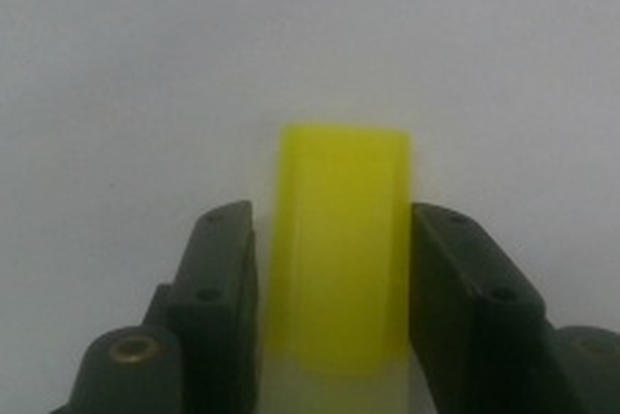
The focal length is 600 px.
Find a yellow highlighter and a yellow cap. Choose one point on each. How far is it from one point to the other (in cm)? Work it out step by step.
Yellow highlighter: at (333, 396), depth ≈ 8.8 cm
Yellow cap: at (336, 313), depth ≈ 9.0 cm
Difference across the image ≈ 1.2 cm
Depth difference = 9.0 − 8.8 = 0.2 cm
Straight-line distance = √(difference across the image² + depth difference²) = √(1.2² + 0.2²) = 1.2 cm
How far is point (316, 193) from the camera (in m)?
0.094
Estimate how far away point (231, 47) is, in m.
0.121
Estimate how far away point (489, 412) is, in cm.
7.5
